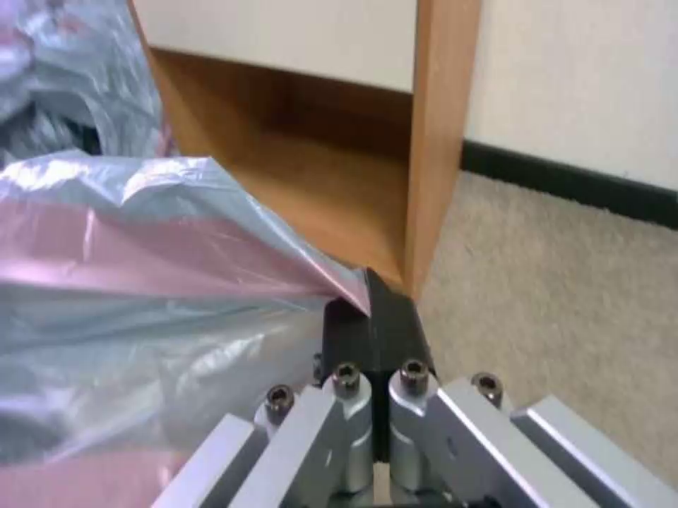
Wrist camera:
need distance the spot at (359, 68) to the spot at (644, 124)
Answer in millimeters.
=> 519mm
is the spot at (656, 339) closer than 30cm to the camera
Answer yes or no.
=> no
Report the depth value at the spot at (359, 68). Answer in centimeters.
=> 35.1cm
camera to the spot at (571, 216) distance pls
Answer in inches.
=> 24.6in
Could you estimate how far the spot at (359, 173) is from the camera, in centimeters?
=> 62.8cm
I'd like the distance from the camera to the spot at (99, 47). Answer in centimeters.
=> 74.3cm
